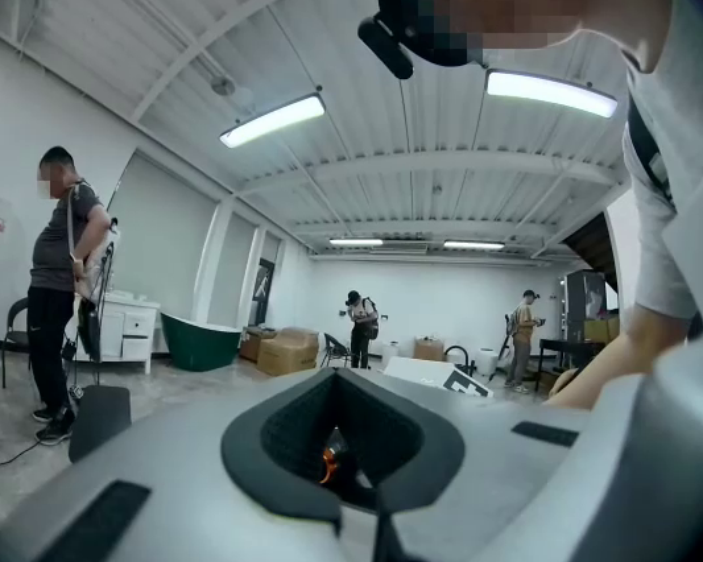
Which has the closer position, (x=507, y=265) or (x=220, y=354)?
(x=220, y=354)

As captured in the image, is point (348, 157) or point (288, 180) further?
point (288, 180)

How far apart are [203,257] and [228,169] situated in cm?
147.3

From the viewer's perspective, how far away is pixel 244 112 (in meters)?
1.360

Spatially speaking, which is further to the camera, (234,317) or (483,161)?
(234,317)

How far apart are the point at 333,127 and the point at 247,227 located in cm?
267.5

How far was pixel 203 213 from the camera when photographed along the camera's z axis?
8.612 feet

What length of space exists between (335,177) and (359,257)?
2.707 meters

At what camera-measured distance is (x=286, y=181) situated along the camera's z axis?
2.552 metres

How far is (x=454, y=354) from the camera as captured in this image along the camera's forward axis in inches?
159.29

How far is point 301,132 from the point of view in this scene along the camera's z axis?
6.129 ft

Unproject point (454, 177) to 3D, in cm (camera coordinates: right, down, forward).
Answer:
(141.5, -138.2, 236.6)

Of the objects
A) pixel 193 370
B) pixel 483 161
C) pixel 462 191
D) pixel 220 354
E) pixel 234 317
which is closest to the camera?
pixel 483 161

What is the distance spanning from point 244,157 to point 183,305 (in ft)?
7.827

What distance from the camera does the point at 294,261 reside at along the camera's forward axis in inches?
189.66

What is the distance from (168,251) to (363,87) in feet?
10.215

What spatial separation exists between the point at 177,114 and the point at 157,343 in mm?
2906

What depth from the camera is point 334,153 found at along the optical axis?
2.200 metres

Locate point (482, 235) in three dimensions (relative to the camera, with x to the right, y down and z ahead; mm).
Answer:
(2867, -963, 3916)

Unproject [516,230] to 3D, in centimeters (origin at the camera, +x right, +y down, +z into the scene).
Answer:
(296.8, -86.9, 298.4)

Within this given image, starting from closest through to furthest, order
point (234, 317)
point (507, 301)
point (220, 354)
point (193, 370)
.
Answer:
point (193, 370) < point (220, 354) < point (234, 317) < point (507, 301)

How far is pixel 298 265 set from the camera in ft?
16.318

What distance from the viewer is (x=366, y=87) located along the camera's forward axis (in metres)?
1.314
